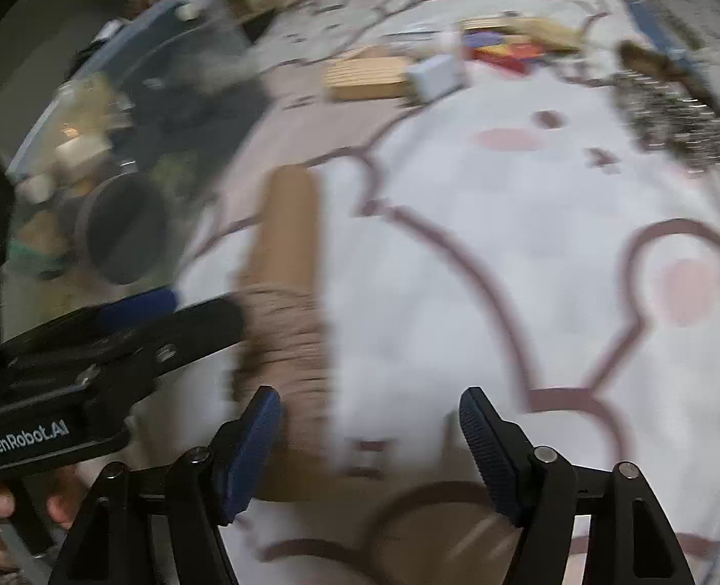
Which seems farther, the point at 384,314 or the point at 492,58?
the point at 492,58

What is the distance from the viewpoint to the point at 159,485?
0.061 meters

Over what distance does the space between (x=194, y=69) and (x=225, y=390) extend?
10.80 inches

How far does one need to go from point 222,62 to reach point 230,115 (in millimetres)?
61

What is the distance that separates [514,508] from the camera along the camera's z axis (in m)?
0.056

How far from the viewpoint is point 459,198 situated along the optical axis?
17.0 centimetres

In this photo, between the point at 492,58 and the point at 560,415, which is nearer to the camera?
the point at 560,415

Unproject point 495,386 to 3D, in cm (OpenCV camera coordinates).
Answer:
(6.2, 4.2, 12.9)

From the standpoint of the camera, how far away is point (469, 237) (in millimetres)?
159

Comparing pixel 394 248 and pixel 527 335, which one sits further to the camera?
pixel 394 248

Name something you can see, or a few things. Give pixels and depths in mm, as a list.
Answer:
- tube (290, 226): 171 mm

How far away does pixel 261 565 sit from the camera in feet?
0.420

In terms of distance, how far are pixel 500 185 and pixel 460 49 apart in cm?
19.5

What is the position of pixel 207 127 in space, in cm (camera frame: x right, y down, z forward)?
(-14.5, -15.7, 24.3)

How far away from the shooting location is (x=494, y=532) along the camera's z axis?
0.331ft

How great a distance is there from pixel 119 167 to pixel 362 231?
19.2 centimetres

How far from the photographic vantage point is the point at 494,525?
0.102 meters

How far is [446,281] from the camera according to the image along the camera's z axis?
0.155 meters
